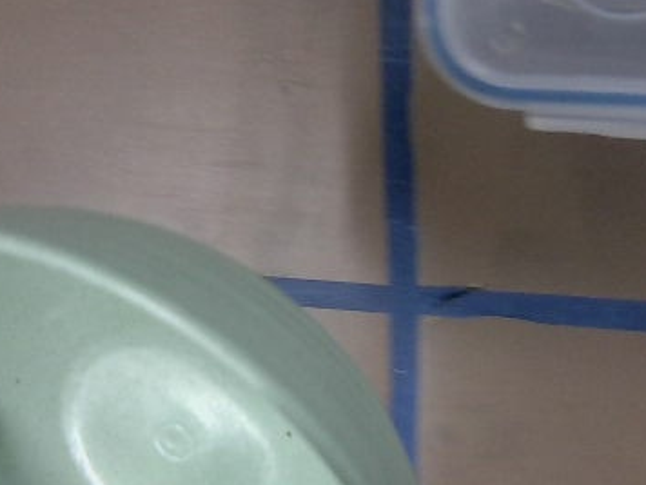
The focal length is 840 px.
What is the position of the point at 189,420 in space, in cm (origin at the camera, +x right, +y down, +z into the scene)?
(-2.8, 3.8, 17.9)

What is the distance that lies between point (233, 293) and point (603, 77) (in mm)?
91

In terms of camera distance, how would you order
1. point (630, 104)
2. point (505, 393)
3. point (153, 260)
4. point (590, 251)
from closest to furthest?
point (153, 260) → point (630, 104) → point (590, 251) → point (505, 393)

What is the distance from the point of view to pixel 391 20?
25.2cm

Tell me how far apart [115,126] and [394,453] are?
0.185 metres

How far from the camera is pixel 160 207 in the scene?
0.291m

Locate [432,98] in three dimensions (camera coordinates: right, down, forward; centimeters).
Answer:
(3.3, -4.3, 25.5)

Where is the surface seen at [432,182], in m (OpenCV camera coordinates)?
(0.034, -0.019, 0.262)

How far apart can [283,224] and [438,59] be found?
11.4 cm

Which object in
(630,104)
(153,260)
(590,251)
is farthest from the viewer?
(590,251)

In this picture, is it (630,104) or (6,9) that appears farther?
(6,9)

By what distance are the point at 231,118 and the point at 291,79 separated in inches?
0.96

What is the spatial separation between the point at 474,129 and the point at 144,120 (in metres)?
0.109

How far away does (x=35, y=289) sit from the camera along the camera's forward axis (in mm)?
158

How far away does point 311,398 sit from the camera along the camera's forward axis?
4.71 inches

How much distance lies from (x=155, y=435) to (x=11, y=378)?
32mm

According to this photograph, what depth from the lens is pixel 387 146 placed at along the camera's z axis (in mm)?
263

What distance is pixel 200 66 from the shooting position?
272mm

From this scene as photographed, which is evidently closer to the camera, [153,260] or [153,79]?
[153,260]

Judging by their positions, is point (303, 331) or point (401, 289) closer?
point (303, 331)

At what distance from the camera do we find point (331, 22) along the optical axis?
257 mm

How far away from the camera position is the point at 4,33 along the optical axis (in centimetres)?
28.8

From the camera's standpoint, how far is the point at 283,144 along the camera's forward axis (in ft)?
0.891
